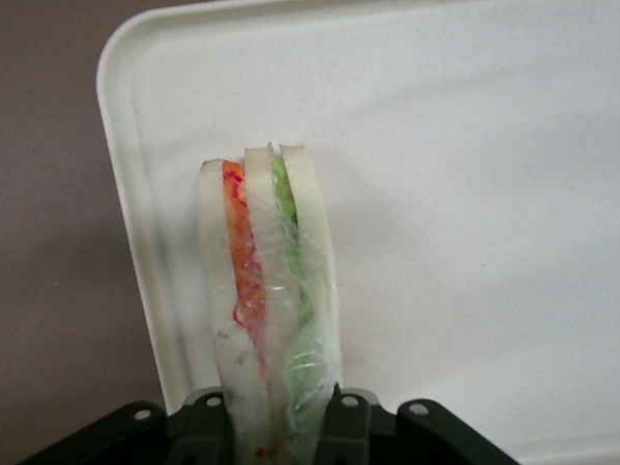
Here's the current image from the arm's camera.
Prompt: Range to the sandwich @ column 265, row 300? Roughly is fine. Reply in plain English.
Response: The sandwich @ column 265, row 300 has a depth from the camera of 13cm.

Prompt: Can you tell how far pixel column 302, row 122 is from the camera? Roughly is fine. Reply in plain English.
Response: Judging by eye, pixel column 302, row 122 is 20cm from the camera.

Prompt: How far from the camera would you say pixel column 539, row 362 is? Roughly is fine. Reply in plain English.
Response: From the viewpoint of this photo, pixel column 539, row 362 is 22cm away.

